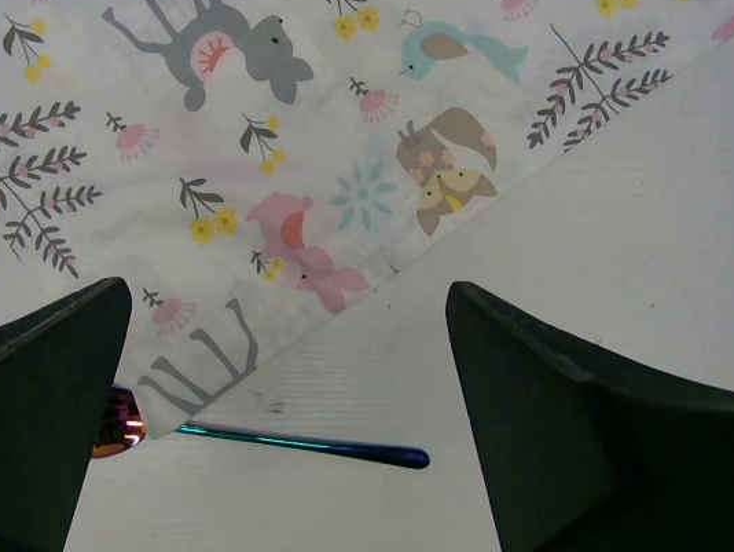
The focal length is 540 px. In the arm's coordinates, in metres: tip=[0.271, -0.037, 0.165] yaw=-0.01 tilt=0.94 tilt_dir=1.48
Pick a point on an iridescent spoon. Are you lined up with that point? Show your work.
Iridescent spoon: at (314, 445)
Spot straight below the gripper: (268, 274)
Offset right in the image ≈ 0.027 m
Offset up in the image ≈ -0.096 m
Image right, in the arm's axes = (cos(yaw), sin(yaw)) = (cos(-0.01), sin(-0.01)) = (1.000, -0.010)
Image up, in the arm's axes = (-sin(yaw), cos(yaw)) = (0.010, 1.000)
Move = offset right * image right + offset up * image up = 0.027 * (1.000, -0.010) + (-0.096) * (0.010, 1.000) = (0.026, -0.096) m
New position = tip + move = (0.271, -0.037) + (0.026, -0.096) = (0.297, -0.133) m
Length of the move = sqrt(0.026^2 + (-0.096)^2) = 0.099 m
Lined up (within 0.02 m)? 0.099 >= 0.02, so no
